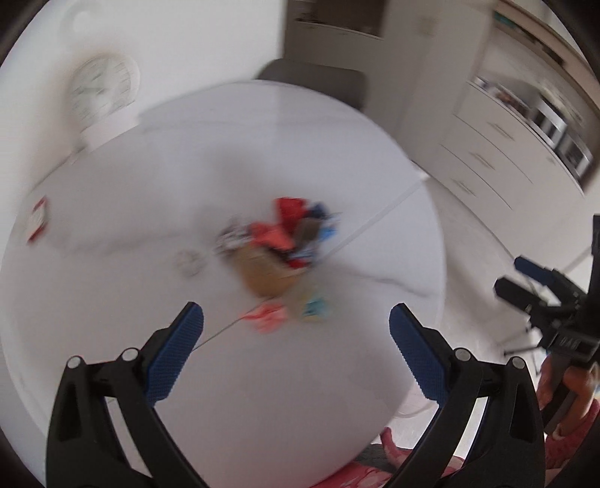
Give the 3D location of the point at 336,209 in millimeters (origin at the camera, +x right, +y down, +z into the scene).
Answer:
(83, -71, 464)

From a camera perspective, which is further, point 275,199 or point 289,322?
point 275,199

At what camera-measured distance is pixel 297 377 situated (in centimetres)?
29.4

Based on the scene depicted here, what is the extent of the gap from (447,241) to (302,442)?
1575 millimetres

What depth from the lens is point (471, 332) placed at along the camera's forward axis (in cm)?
102.1

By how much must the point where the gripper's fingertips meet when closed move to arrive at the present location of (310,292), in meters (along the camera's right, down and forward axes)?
(0.024, 0.043, 0.235)

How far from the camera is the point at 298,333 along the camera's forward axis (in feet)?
1.085

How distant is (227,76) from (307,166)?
60.3 centimetres

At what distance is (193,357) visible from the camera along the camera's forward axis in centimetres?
29.4

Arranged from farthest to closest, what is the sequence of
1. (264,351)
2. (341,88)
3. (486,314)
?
(486,314) > (341,88) > (264,351)

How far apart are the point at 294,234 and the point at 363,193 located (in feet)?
0.810

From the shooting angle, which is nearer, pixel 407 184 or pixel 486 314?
pixel 407 184

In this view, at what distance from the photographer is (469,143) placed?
1.247 metres

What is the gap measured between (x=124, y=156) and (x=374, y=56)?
1.955 metres

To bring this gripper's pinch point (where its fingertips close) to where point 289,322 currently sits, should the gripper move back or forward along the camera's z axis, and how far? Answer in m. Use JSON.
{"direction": "forward", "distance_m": 0.208}

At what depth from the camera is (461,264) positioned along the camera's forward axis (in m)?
1.275

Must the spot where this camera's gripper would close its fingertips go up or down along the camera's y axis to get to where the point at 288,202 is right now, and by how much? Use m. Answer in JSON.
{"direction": "up", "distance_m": 0.099}

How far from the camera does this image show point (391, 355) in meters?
0.316

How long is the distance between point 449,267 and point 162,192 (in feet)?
5.122

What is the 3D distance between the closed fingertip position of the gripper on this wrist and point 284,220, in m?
0.232

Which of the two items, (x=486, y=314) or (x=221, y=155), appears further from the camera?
(x=486, y=314)

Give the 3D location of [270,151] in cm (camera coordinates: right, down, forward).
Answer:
(-6.5, -23.7, 55.5)

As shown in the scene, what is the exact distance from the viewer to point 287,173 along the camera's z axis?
51.3 centimetres

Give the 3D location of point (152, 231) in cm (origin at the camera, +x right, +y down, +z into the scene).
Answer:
(-28.9, -2.5, 40.4)

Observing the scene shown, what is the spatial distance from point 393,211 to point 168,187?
20.27 inches

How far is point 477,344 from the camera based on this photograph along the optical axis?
3.209 feet

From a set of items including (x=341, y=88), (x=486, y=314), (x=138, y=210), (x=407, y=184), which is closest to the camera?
(x=138, y=210)
